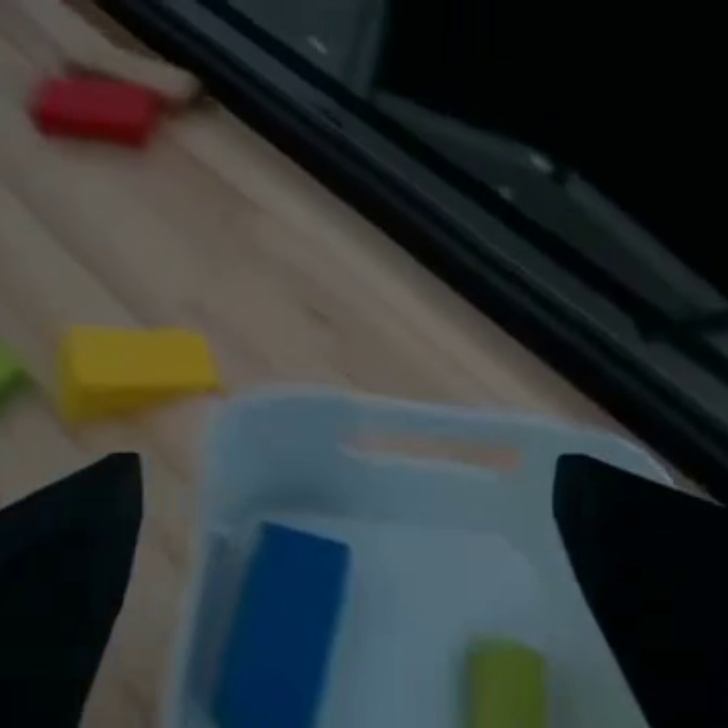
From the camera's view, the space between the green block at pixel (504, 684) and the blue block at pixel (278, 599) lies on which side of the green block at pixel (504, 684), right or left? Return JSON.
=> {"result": "left"}
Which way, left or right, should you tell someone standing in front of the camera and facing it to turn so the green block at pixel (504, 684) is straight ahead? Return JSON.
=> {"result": "left"}
